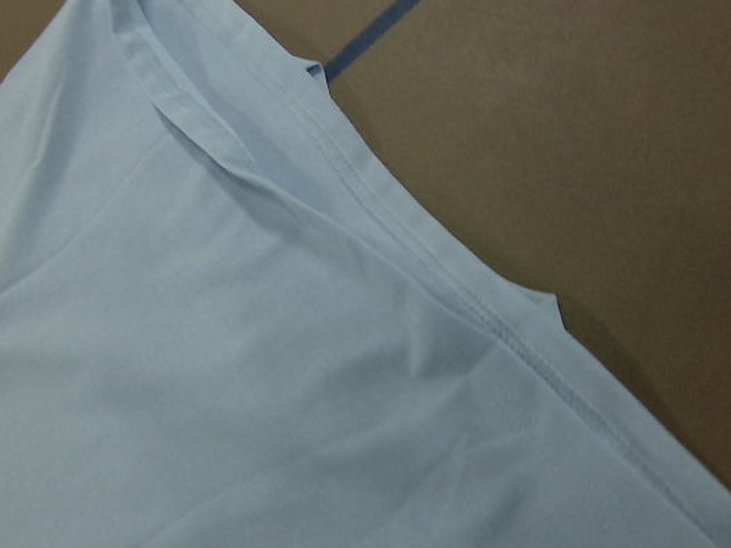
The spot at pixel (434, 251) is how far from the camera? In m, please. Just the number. 0.252
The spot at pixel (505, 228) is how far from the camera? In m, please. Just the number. 0.245
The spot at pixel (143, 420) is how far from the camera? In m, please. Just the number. 0.295
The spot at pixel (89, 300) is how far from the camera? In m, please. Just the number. 0.332
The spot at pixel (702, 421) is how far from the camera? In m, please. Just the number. 0.201
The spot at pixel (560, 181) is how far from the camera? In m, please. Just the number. 0.241
